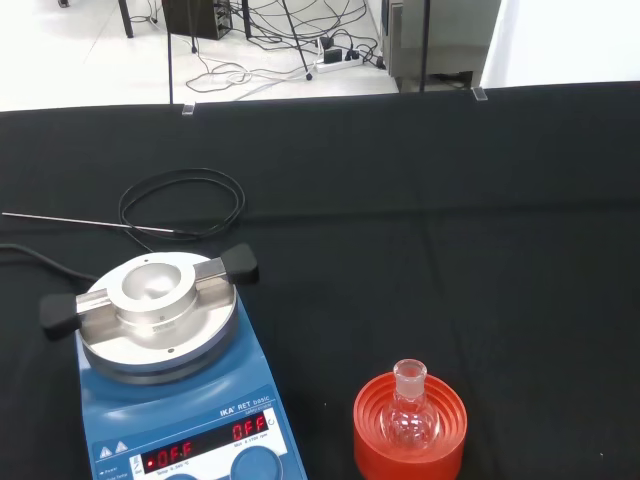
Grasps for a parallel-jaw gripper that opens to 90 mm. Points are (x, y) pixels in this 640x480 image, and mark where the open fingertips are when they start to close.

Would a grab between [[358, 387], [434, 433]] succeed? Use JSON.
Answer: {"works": false, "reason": "slips"}

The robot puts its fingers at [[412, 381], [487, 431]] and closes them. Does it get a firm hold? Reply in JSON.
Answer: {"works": false, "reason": "finger_hits_object"}

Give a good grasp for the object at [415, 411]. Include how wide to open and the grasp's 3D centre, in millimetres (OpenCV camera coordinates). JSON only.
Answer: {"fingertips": [[382, 419], [434, 365]], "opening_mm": 68, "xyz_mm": [72, 126, 512]}

